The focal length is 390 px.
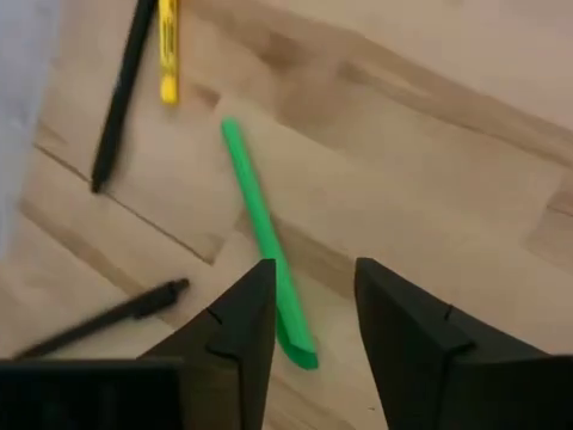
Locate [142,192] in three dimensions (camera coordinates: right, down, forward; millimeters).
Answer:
(-86, -13, 233)

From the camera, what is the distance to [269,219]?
0.21 meters

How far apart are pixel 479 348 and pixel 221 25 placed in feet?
0.72

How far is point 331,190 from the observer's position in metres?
0.20

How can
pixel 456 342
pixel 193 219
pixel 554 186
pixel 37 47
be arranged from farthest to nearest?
pixel 37 47
pixel 193 219
pixel 554 186
pixel 456 342

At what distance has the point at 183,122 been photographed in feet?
0.75

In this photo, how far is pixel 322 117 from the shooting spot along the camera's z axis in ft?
0.67

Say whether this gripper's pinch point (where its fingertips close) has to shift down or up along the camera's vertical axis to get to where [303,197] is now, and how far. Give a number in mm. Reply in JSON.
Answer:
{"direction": "up", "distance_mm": 28}

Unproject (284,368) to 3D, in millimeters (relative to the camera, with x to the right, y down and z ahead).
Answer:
(-1, 81, 204)

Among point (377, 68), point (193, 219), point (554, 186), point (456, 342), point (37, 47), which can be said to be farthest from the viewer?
point (37, 47)

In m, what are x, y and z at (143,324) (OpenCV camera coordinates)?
(-0.085, 0.065, 0.230)

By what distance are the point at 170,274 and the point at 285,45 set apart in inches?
5.67

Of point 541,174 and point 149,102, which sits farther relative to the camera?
point 149,102

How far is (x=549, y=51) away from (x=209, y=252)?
0.20 meters

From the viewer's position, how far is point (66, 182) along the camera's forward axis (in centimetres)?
25.0

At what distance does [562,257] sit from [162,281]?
204 millimetres

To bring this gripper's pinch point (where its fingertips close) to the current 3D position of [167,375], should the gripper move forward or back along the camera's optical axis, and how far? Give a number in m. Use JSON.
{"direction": "back", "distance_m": 0.076}

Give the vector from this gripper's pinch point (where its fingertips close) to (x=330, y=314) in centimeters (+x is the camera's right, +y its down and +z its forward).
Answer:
(1.2, 3.2, 9.0)

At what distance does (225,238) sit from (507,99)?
0.16 meters

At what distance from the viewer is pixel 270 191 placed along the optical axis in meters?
0.21

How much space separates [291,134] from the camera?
20.9 centimetres

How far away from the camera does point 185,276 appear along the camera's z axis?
22.3cm

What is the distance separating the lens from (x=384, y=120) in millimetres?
195

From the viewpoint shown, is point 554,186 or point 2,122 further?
point 2,122

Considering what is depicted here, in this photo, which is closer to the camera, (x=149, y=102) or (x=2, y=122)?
(x=149, y=102)

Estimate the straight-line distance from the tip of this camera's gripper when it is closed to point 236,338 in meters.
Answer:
0.05

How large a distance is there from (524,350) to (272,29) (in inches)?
7.96
